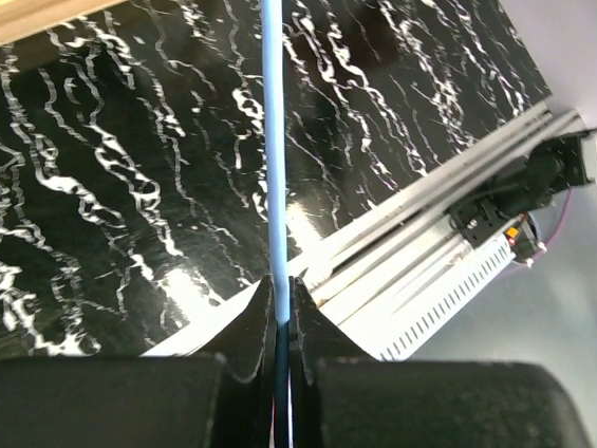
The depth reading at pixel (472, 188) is 608 millimeters.
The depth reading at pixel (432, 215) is 562 millimeters.
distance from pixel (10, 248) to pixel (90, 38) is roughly 228 millimeters
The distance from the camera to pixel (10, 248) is 349 millimeters.
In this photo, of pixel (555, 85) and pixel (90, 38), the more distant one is pixel (555, 85).
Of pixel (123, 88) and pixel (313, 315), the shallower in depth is pixel (313, 315).
